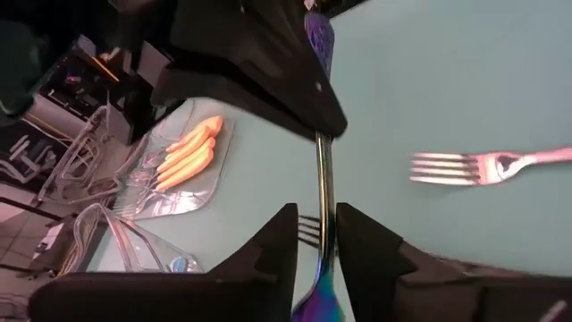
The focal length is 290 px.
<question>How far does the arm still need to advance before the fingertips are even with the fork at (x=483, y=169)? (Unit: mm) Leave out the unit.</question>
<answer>77</answer>
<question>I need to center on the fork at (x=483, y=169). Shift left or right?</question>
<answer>right</answer>
